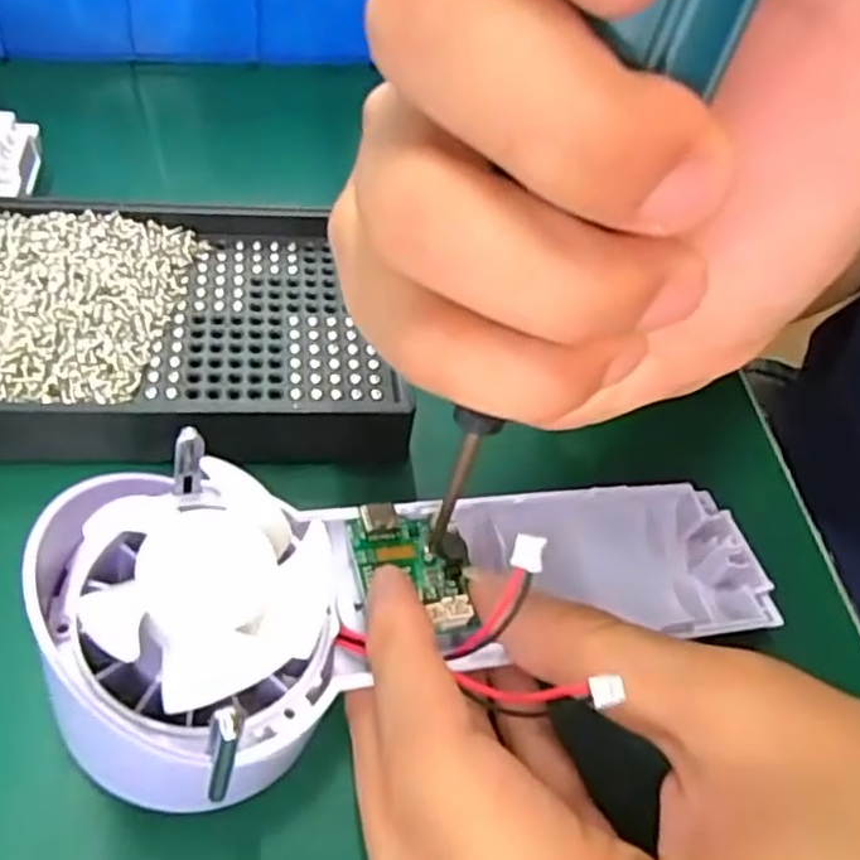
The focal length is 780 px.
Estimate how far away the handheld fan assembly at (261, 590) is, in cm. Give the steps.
Opposite edges: (59, 728), (730, 513)
True size: about 16.3 cm
Size in pixels = sqrt((730 - 59)^2 + (728 - 513)^2) = 705 px
Distance = focal length * true size / size in pixels = 780 * 16.3 / 705 = 18.0 cm
